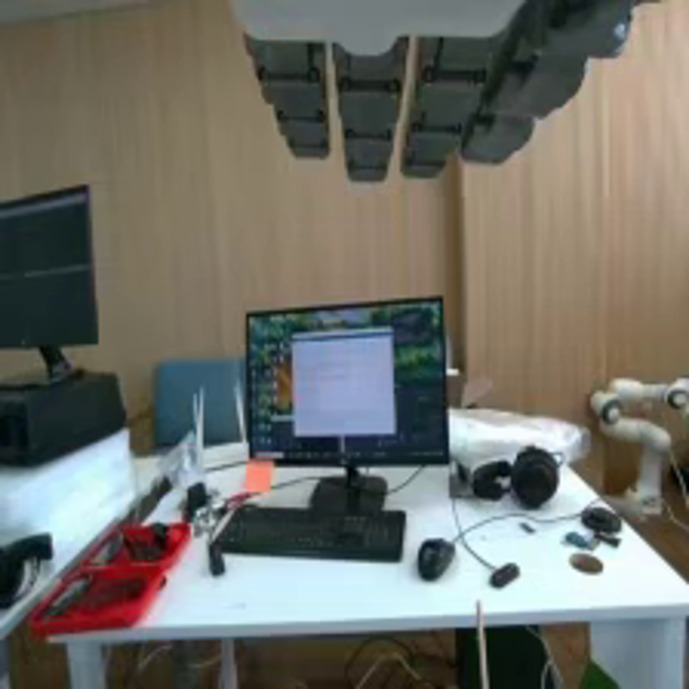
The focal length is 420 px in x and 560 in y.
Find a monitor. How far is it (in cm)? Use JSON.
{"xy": [346, 386], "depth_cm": 112.9}
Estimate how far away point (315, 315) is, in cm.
115.1
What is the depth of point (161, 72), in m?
2.736
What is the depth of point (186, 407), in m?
2.627
